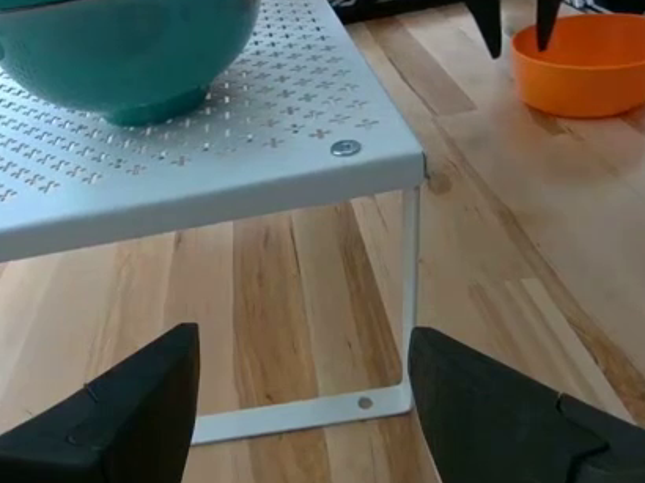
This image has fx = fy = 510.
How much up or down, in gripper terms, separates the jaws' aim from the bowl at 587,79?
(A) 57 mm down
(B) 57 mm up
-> B
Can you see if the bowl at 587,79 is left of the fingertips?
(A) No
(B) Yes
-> A
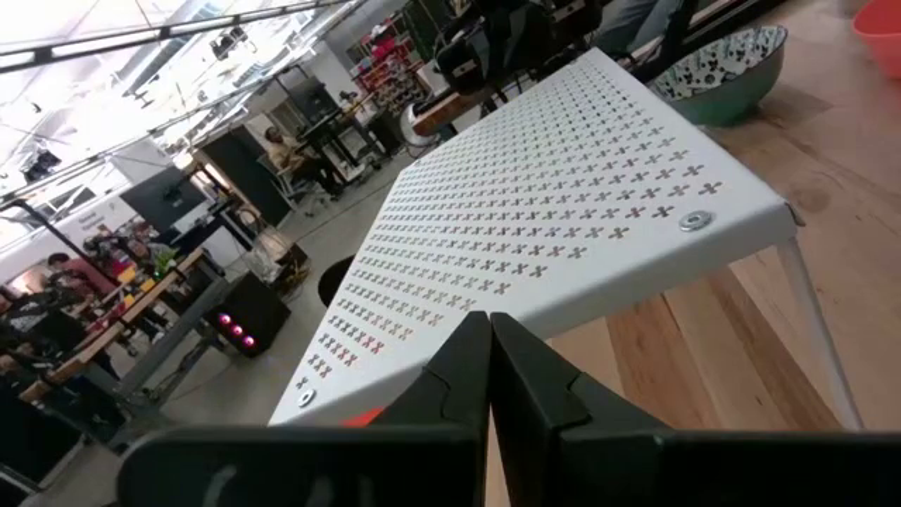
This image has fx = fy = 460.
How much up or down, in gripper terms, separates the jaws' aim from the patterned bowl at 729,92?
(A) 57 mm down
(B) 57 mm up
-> B
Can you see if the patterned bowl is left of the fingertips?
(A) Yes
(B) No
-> B
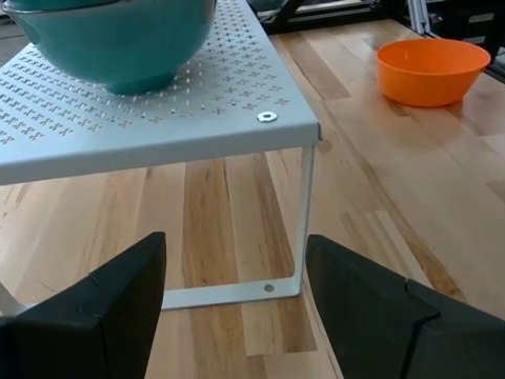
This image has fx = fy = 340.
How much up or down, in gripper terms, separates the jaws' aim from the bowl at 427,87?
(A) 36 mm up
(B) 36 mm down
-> A
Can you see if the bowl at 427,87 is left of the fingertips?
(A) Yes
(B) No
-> B
